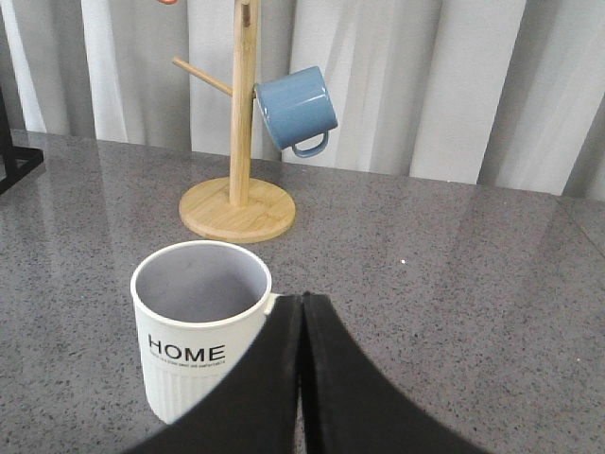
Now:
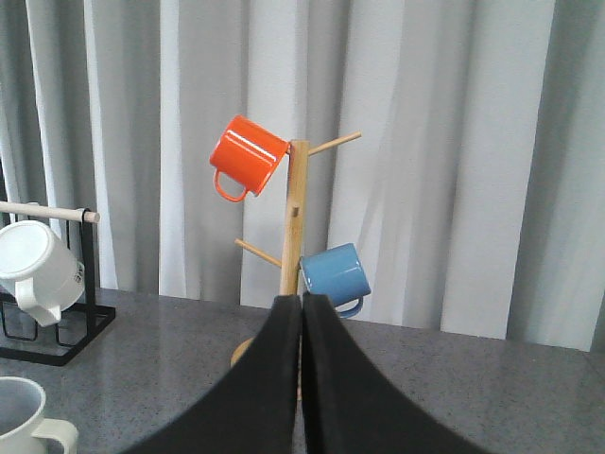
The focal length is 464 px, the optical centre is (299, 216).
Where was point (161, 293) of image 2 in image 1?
[98, 137]
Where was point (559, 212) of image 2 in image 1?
[555, 36]
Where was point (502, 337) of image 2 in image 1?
[473, 182]
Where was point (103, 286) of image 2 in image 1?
[29, 128]
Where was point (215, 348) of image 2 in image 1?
[161, 193]
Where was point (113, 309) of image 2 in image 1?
[40, 152]
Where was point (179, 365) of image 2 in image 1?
[119, 209]
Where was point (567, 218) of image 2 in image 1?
[563, 44]
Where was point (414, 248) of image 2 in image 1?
[388, 82]
